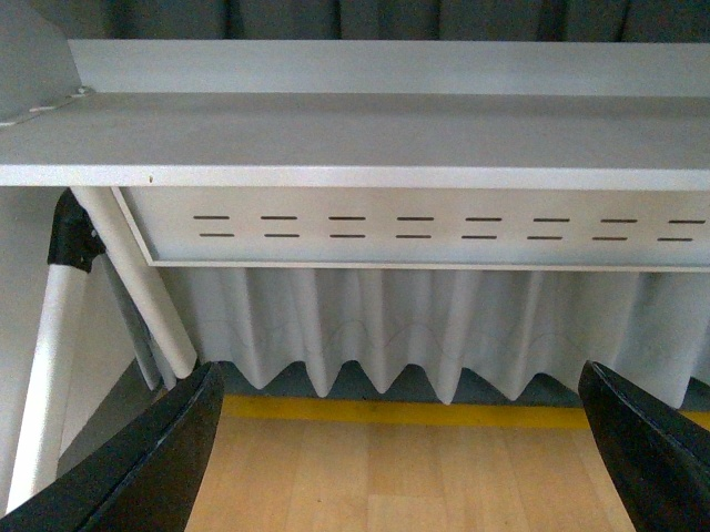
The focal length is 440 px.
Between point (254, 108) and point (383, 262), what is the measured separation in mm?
247

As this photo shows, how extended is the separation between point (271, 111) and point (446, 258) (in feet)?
0.931

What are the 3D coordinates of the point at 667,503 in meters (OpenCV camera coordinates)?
(0.053, 0.039, 0.074)

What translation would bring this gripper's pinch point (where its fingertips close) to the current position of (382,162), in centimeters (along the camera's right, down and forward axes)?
(1.4, -11.5, 27.5)

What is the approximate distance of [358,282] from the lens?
0.666 metres

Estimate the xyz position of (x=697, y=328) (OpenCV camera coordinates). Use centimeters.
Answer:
(50.7, 8.3, 64.9)

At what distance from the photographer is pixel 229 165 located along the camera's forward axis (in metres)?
0.372

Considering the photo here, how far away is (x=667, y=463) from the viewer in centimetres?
7.4

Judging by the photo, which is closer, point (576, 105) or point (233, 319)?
point (576, 105)

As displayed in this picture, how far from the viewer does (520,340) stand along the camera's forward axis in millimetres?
714

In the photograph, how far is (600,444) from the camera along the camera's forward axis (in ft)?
0.297

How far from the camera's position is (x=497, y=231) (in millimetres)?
536

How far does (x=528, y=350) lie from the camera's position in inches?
28.69

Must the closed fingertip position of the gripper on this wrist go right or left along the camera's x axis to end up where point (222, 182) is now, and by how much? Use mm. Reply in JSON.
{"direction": "left", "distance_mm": 122}

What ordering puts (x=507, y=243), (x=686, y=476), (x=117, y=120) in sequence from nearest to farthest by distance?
(x=686, y=476)
(x=117, y=120)
(x=507, y=243)

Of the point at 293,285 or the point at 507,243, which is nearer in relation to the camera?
the point at 507,243

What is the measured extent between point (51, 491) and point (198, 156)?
0.366m

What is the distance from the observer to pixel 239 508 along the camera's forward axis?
2.191 feet

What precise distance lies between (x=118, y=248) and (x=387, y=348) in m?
0.421

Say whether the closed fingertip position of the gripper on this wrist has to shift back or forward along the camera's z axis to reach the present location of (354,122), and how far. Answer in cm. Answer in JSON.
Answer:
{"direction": "forward", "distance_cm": 36.0}

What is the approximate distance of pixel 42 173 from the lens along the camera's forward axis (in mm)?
388

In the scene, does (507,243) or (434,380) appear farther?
(434,380)

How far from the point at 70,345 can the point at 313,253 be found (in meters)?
0.295

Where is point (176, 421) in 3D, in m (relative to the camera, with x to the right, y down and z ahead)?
(-0.032, 0.027, 0.079)

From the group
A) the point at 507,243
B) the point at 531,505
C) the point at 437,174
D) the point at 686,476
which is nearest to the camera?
the point at 686,476

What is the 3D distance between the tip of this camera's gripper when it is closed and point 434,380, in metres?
0.691

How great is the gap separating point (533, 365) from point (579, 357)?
0.253ft
